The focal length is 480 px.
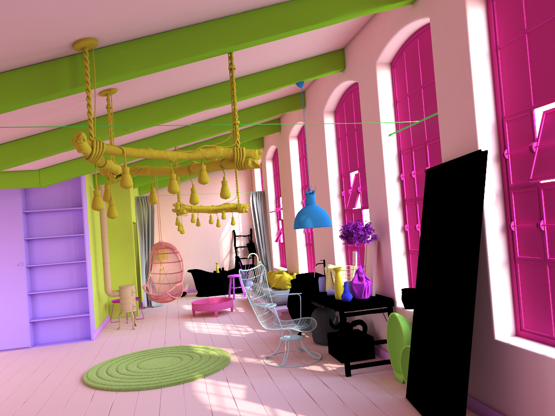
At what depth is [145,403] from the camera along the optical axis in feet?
16.6

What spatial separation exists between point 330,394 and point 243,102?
482cm

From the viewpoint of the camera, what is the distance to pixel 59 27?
3.43 metres

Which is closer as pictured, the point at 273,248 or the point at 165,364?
the point at 165,364

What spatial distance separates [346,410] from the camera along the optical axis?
14.6ft

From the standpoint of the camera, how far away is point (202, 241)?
46.9ft

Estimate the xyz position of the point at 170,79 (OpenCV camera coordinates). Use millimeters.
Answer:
(-1206, -1513, 5415)

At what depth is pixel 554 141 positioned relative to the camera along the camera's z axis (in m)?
3.43

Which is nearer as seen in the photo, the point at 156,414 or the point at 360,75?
the point at 156,414

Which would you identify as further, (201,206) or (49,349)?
(201,206)

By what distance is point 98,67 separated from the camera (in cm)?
398

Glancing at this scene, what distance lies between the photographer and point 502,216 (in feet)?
12.9

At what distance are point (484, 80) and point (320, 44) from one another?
262 centimetres

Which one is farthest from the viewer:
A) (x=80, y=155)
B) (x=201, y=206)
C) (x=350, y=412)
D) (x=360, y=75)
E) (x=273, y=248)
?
(x=273, y=248)

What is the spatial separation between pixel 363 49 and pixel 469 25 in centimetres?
216

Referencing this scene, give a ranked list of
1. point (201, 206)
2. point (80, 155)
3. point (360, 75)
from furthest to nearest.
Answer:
point (201, 206) → point (80, 155) → point (360, 75)

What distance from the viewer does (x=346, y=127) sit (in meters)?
7.35

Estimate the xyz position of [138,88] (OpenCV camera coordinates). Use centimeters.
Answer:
(-154, -139, 534)

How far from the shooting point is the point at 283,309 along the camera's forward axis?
8.33 meters

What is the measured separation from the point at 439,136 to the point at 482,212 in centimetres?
151

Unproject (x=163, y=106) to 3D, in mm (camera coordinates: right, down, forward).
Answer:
(-1434, -1346, 6068)

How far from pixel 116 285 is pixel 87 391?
523 cm

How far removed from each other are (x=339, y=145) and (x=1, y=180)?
17.5 feet
